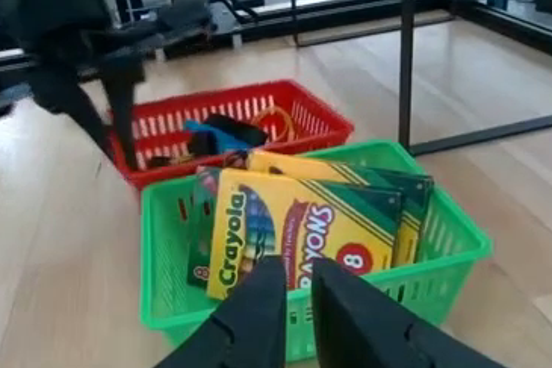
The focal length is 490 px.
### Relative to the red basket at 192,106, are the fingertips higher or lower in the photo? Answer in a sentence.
In the photo, the fingertips appear lower than the red basket at 192,106.

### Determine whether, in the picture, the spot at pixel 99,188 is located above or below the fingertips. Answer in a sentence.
The spot at pixel 99,188 appears above the fingertips in the picture.

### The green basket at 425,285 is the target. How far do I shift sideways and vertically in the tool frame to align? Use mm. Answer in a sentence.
To center the green basket at 425,285 on the tool axis, the gripper moves 64mm to the right and 57mm down.

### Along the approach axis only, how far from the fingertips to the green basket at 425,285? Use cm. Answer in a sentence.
To be level with the green basket at 425,285, the gripper must still advance 9.3cm.

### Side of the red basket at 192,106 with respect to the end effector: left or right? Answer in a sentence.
Relative to the end effector, the red basket at 192,106 falls on the left.

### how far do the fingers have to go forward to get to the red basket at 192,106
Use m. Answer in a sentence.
The approach depth from the fingertips to the red basket at 192,106 is about 0.298m.

